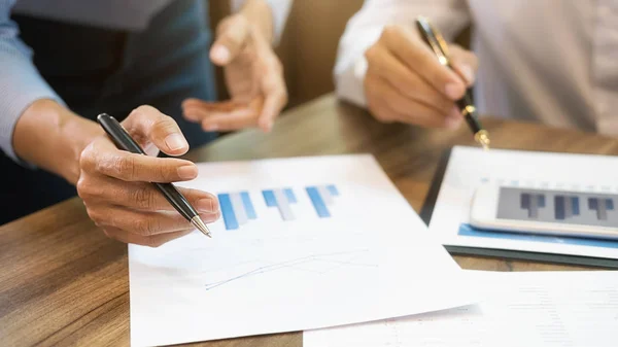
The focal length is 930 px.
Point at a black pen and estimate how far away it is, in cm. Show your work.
Pixel: (446, 62)
Opposite edges: (419, 15), (487, 148)
Span in pixels = √((487 − 419)² + (148 − 15)²) = 149 px
Actual span ≈ 13.0 cm
Depth = focal length × actual span ÷ span in pixels = 930 × 13.0 ÷ 149 = 81.1 cm
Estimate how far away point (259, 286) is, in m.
0.598
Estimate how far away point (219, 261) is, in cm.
62.5
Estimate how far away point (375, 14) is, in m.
0.984
